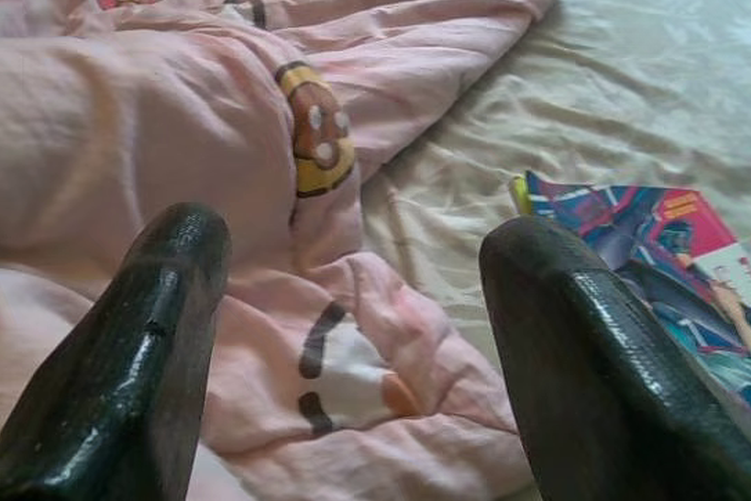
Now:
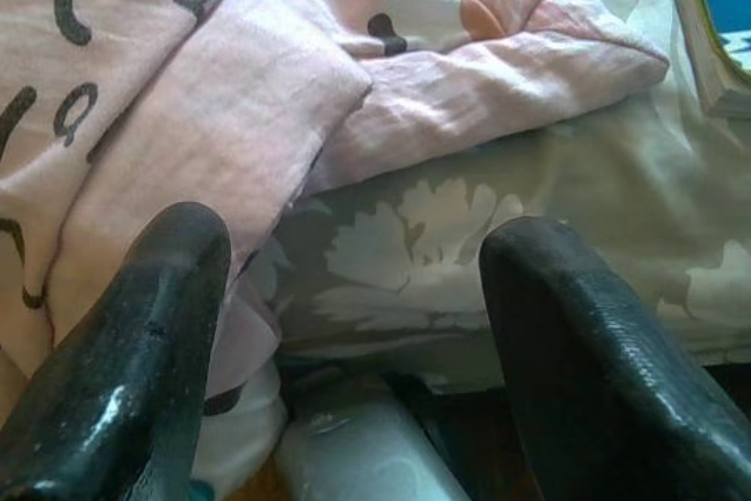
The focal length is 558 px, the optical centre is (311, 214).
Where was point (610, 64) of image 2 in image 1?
[515, 455]
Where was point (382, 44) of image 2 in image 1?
[310, 427]
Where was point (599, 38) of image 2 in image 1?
[503, 428]
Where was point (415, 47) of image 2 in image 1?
[340, 426]
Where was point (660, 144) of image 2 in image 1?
out of view
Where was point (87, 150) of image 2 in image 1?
out of view
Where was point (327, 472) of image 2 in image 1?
out of view
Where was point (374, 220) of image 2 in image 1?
out of view
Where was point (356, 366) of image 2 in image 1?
out of view
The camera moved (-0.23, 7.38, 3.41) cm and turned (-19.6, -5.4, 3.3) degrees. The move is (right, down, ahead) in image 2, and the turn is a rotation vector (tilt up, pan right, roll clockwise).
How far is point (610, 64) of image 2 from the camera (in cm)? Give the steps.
In image 1: (515, 455)
Lens distortion: small
Corrected for the turn = (515, 455) rotated by (19.6, 5.4, -3.3) degrees = (566, 243)
Parallax in y = 243 - 64 = 179 px
Pixels from centre = 243 - 214 = 29 px
Depth = (focal length * move down - pixels from centre * move ahead) / parallax = (558 * 7.38 - 29 * 3.41) / 179 = (4118.04 - 98.89) / 179 = 4019.15 / 179 = 22.5 cm
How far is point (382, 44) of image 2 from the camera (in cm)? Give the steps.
In image 1: (310, 427)
Lens distortion: small
Corrected for the turn = (310, 427) rotated by (19.6, 5.4, -3.3) degrees = (368, 225)
Parallax in y = 225 - 44 = 181 px
Pixels from centre = 225 - 214 = 11 px
Depth = (focal length * move down - pixels from centre * move ahead) / parallax = (558 * 7.38 - 11 * 3.41) / 181 = (4118.04 - 37.51) / 181 = 4080.53 / 181 = 22.5 cm
